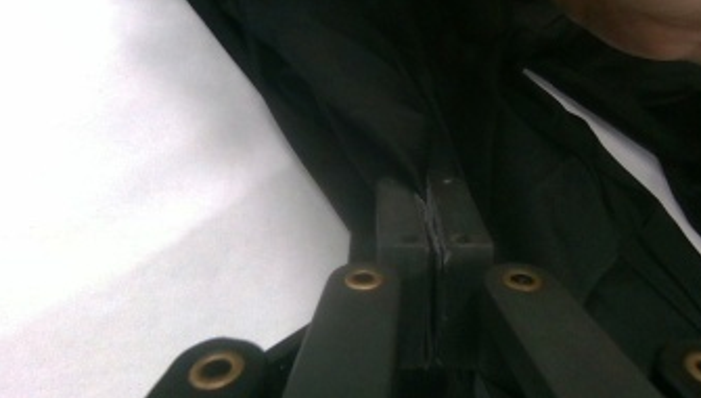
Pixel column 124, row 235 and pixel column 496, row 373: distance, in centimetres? About 9.6 cm
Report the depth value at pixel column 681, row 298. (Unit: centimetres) About 15.9 cm
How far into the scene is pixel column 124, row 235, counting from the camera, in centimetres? About 11.9 cm
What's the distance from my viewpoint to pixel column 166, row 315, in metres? About 0.114 m
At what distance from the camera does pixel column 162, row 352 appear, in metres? About 0.110 m
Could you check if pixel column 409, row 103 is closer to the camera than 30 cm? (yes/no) Yes
